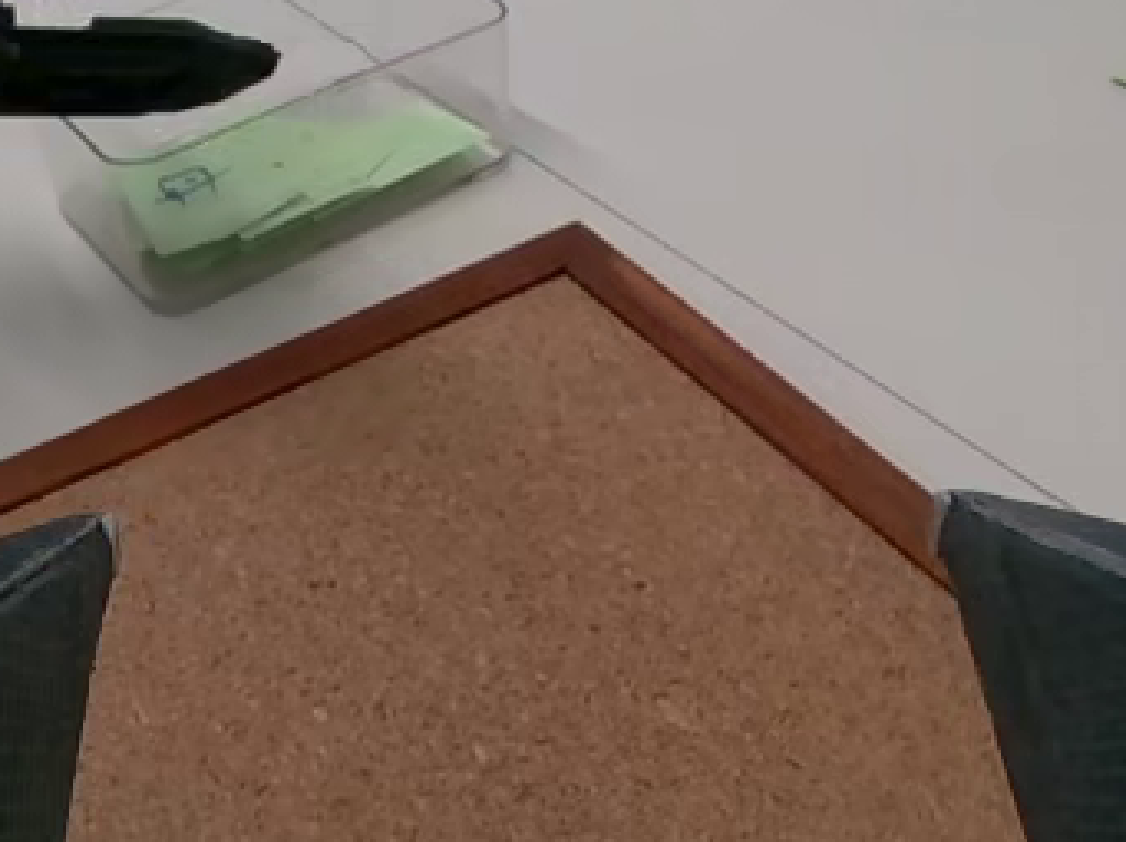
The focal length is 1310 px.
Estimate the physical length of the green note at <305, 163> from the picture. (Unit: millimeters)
107 millimeters
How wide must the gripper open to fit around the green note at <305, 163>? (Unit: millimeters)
35 millimeters
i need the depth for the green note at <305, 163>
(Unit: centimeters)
41.5 centimeters
